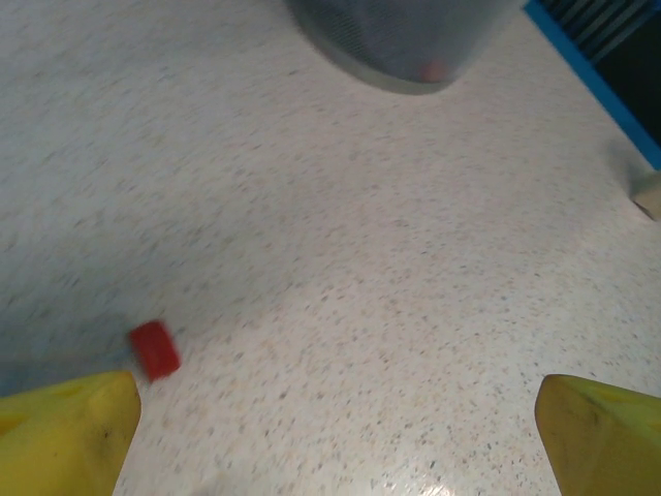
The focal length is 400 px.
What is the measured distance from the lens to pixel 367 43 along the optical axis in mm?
348

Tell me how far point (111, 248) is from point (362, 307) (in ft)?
0.56

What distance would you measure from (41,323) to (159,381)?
0.07 m

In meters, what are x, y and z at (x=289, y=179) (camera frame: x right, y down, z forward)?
(-0.032, -0.053, 0.313)

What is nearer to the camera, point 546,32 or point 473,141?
point 473,141

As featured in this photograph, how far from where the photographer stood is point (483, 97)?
0.44m

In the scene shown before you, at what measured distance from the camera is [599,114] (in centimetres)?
50.7

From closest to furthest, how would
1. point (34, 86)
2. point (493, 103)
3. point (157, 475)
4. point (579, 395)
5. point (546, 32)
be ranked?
point (579, 395) < point (157, 475) < point (34, 86) < point (493, 103) < point (546, 32)

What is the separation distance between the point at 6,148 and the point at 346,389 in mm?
265

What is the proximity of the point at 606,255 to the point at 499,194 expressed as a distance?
13.3 centimetres

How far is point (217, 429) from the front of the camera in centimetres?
23.0

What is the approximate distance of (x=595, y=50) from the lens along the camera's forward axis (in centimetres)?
55.9

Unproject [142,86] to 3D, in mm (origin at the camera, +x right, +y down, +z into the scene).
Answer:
(-142, -122, 301)

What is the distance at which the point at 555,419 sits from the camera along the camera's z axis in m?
0.09

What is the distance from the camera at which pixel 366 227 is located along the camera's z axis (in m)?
0.32

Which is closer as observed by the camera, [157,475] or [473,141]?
[157,475]

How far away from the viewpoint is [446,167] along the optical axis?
376 mm

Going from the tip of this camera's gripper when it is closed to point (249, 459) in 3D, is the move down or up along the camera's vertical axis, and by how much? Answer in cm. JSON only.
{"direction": "down", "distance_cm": 8.7}

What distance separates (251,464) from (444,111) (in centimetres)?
35.7

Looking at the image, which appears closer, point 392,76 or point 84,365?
point 84,365

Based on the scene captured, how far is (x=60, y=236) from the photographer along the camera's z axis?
24.2 cm

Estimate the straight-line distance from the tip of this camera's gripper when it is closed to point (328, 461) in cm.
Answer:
17.8

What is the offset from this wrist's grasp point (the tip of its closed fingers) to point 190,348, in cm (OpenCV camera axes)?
(-8.6, 2.7, 14.9)

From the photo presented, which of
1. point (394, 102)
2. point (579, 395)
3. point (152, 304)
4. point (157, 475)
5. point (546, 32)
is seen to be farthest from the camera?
point (546, 32)

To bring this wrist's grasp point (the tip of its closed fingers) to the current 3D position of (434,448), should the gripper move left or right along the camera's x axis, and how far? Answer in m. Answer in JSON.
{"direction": "right", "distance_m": 0.068}

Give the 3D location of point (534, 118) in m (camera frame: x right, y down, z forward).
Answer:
(0.233, -0.147, 0.456)

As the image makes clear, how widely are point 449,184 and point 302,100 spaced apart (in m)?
0.15
